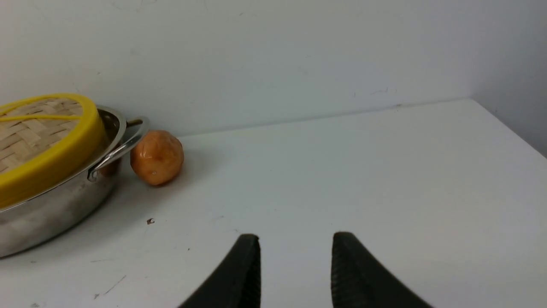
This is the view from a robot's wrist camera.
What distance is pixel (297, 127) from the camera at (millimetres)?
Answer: 580 millimetres
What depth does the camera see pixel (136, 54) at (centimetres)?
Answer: 54.0 centimetres
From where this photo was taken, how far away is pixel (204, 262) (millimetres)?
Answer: 368 millimetres
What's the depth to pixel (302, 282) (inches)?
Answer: 13.1 inches
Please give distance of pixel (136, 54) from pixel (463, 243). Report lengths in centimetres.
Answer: 46.8 centimetres
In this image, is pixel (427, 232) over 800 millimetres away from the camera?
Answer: no
